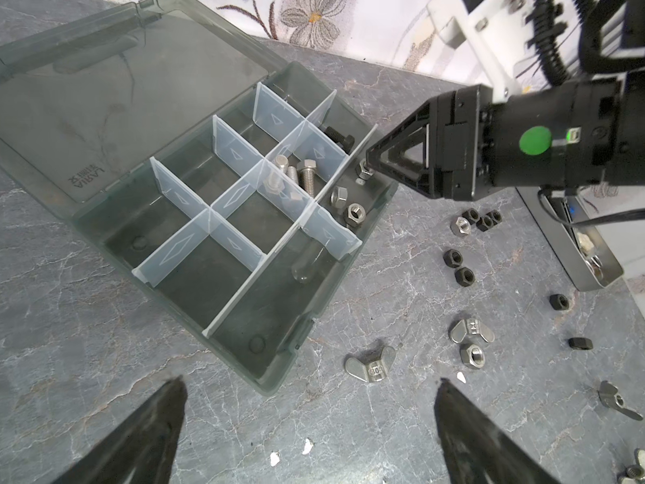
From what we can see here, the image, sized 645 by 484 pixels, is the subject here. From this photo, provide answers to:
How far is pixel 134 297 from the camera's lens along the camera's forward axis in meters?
0.231

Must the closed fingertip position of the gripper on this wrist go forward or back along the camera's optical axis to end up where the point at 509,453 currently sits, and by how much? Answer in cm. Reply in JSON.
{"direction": "back", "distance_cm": 2.8}

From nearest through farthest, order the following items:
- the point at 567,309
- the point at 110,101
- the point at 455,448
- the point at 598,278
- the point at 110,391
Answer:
the point at 455,448, the point at 110,391, the point at 110,101, the point at 567,309, the point at 598,278

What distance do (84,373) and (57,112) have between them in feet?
0.779

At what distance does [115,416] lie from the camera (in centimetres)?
20.0

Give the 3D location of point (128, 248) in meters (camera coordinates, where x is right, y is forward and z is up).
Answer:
(-0.178, 0.240, -0.005)

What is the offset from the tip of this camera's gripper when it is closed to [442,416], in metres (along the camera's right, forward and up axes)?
(0.044, -0.005, -0.003)

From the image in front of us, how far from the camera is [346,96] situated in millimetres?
425

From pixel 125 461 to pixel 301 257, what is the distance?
0.787ft

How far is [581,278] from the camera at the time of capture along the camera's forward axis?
442mm

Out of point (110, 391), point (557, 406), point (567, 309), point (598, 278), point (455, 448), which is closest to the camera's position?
point (455, 448)

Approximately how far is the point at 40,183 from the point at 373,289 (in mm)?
328

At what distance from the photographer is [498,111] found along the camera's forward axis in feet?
0.584

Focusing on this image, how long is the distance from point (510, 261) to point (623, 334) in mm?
225

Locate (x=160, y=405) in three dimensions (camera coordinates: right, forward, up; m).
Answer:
(-0.048, 0.078, -0.045)

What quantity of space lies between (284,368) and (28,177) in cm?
26.0

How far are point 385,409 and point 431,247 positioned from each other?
0.199 metres

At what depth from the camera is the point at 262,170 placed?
27.1 centimetres

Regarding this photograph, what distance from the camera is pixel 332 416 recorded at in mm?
255

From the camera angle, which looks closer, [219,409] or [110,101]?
[219,409]

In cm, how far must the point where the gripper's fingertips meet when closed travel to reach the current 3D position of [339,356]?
19.4

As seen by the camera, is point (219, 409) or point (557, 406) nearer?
point (219, 409)

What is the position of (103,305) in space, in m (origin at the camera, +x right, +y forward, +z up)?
(-0.186, 0.221, -0.050)

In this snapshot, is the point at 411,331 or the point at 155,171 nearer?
the point at 155,171

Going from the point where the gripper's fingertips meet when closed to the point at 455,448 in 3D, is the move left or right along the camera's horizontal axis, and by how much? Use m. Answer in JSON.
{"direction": "right", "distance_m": 0.045}

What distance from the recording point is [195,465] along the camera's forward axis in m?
0.207

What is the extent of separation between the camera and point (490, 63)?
0.182 m
